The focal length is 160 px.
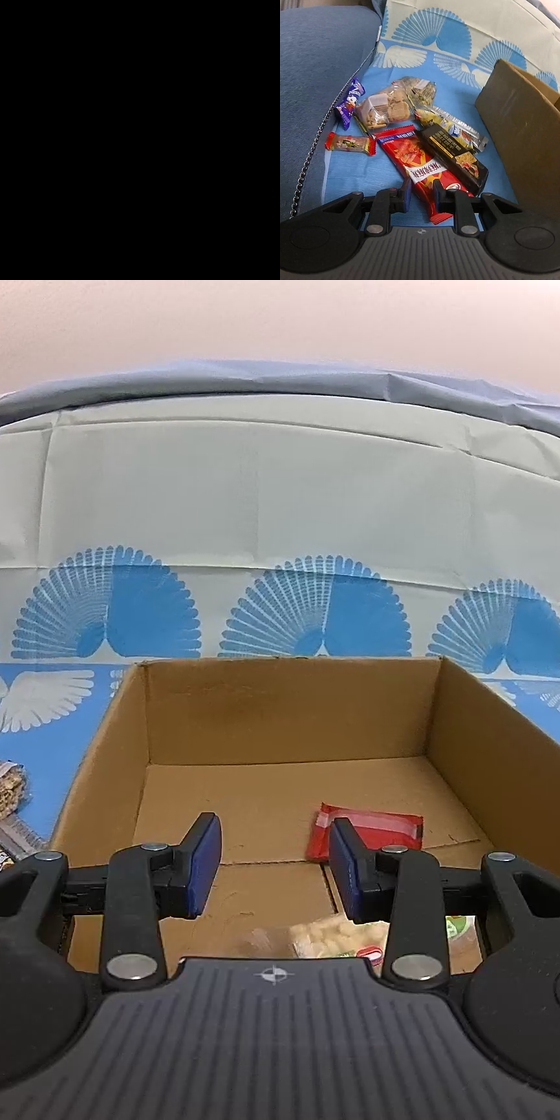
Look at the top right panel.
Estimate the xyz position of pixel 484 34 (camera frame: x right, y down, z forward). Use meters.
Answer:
(0.230, -0.385, 0.456)

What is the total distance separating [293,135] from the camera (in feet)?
0.320

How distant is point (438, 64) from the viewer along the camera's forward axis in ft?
1.566

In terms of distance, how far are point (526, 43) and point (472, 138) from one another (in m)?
0.583

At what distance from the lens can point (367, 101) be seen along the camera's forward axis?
19.9 cm

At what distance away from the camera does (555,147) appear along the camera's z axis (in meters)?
0.147

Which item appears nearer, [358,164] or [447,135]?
[358,164]

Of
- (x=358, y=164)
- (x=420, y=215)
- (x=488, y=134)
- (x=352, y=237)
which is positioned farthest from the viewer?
(x=488, y=134)

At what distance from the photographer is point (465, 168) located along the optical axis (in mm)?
185

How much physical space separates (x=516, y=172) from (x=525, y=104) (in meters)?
0.106

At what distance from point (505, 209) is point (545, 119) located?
16.3 cm

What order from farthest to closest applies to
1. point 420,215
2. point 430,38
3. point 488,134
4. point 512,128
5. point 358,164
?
point 430,38, point 488,134, point 512,128, point 358,164, point 420,215

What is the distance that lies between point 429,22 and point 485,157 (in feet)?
1.508

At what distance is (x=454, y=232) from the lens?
5.7 cm

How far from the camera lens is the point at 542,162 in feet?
0.539

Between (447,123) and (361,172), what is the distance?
13.9cm

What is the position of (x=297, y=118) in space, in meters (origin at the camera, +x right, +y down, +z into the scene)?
(-0.100, -0.018, 0.101)

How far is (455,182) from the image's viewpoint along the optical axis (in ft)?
0.598

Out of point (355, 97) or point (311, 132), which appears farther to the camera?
point (355, 97)

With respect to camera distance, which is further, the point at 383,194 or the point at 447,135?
the point at 447,135

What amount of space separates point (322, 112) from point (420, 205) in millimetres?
150

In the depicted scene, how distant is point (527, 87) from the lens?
0.199 meters

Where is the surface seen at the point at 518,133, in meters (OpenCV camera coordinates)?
(0.154, -0.011, 0.216)
